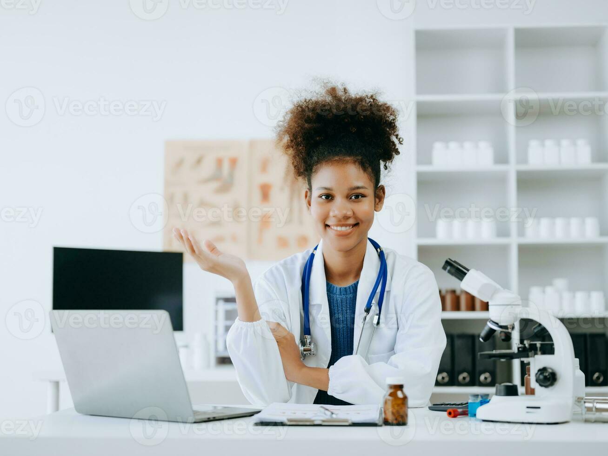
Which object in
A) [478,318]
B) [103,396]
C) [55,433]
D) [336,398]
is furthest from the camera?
[478,318]

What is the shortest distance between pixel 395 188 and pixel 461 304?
689 millimetres

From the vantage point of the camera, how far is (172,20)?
3.60m

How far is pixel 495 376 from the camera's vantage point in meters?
3.02

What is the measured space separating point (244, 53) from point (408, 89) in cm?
97

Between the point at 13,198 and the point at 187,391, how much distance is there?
2.87 metres

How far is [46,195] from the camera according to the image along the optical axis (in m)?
3.52

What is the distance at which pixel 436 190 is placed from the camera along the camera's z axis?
3.41 m

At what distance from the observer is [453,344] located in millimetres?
3024

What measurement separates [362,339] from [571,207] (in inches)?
86.5

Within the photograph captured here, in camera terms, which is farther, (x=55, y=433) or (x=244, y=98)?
(x=244, y=98)

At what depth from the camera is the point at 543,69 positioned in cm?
343

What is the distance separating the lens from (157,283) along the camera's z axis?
295 centimetres

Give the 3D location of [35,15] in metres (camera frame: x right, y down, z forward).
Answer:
(-1.55, -1.23, 3.63)

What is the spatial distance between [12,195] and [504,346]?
2824mm

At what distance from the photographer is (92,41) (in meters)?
3.59

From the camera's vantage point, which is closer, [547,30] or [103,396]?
[103,396]

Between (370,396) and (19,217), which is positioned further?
(19,217)

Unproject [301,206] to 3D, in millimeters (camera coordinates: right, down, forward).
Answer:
(-13, -117, 3455)

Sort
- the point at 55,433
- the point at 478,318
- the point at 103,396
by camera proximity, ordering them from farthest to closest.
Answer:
the point at 478,318, the point at 103,396, the point at 55,433

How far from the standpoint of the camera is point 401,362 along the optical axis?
1.40 metres

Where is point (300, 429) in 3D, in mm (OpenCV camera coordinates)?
(-6, 326, 1014)

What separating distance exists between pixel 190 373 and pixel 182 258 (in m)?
0.54
